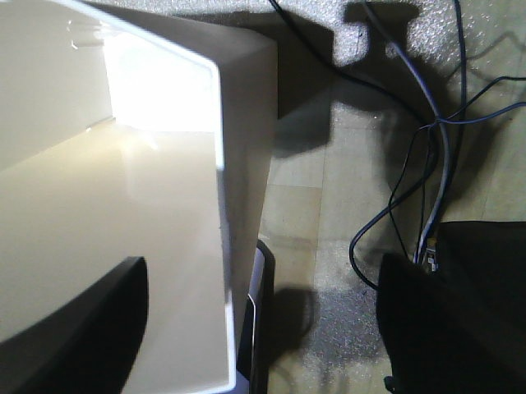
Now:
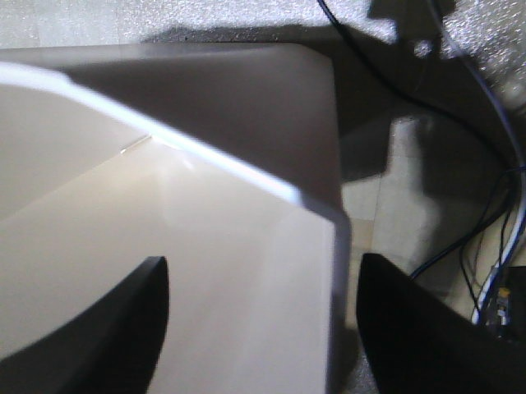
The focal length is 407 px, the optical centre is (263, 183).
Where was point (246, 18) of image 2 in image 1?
[198, 5]
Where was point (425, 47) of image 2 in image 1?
[356, 30]
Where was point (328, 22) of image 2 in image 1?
[272, 9]
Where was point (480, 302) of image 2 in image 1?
[417, 256]
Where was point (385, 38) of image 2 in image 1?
[322, 23]
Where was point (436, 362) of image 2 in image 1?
on the gripper
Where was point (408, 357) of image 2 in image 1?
on the gripper
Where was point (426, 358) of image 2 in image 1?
on the gripper
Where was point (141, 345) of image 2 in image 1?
on the gripper
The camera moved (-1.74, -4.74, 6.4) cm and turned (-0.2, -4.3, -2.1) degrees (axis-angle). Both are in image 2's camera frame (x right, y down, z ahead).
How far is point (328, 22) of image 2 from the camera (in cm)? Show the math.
Match in image 1: (272, 9)
Lens distortion: small
Without the rotation = (272, 9) rotated by (0.2, 4.3, 2.1) degrees = (309, 7)
Parallax in x = 309 - 328 = -19 px
Pixels from centre = 309 - 263 = 46 px
Depth = (focal length * move right - pixels from centre * move ahead) / parallax = (407 * (-1.74) - 46 * 6.4) / (-19) = (-708.18 - 294.4) / (-19) = -1002.58 / (-19) = 52.8 cm
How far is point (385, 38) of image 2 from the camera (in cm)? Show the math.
Match in image 1: (322, 23)
Lens distortion: small
Without the rotation = (322, 23) rotated by (0.2, 4.3, 2.1) degrees = (360, 22)
Parallax in x = 360 - 385 = -25 px
Pixels from centre = 360 - 263 = 97 px
Depth = (focal length * move right - pixels from centre * move ahead) / parallax = (407 * (-1.74) - 97 * 6.4) / (-25) = (-708.18 - 620.8) / (-25) = -1328.98 / (-25) = 53.2 cm
